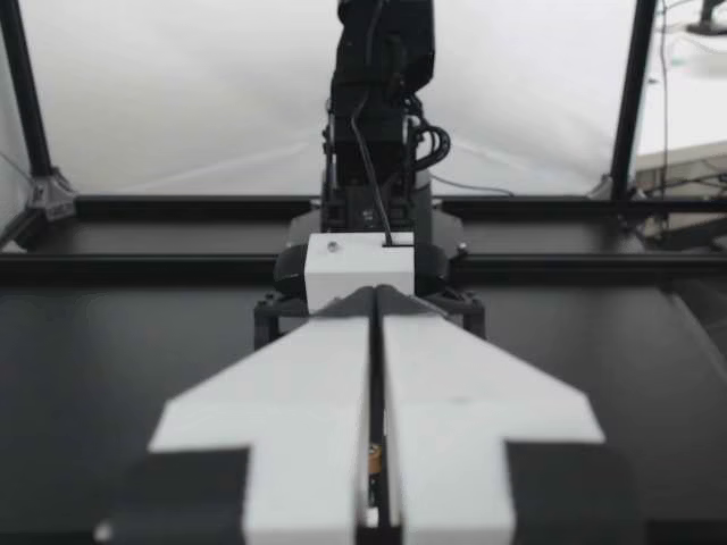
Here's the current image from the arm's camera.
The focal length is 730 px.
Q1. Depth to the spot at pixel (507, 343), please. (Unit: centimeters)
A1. 64.2 cm

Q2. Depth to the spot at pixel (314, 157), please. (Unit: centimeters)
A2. 92.7 cm

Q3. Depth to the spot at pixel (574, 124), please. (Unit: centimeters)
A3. 91.0 cm

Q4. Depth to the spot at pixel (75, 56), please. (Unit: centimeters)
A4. 86.8 cm

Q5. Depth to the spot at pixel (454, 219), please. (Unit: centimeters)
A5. 83.7 cm

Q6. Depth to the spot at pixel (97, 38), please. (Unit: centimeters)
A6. 85.9 cm

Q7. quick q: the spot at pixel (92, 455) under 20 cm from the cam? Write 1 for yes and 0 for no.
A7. 0

